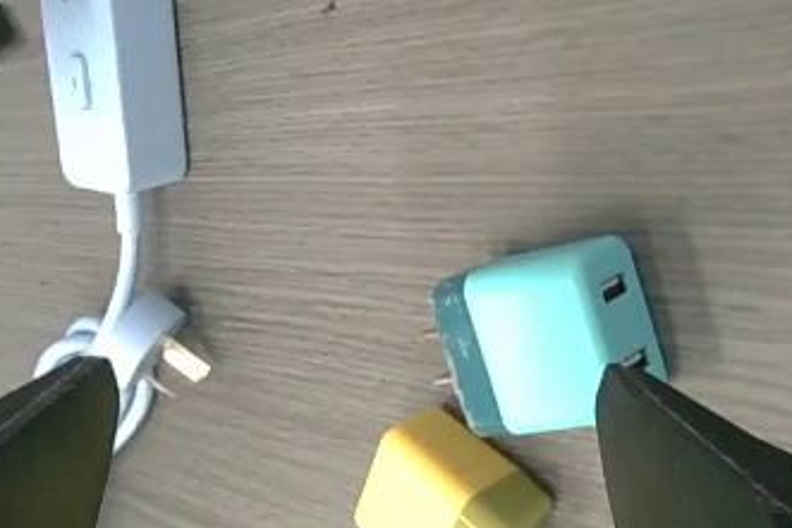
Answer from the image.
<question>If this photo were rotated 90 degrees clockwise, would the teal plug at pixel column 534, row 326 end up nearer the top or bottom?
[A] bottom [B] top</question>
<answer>A</answer>
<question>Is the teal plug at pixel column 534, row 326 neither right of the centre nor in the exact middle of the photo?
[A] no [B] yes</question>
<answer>A</answer>
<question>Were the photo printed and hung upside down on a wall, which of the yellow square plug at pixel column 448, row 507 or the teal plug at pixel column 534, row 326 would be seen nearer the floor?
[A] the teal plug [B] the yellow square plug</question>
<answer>A</answer>
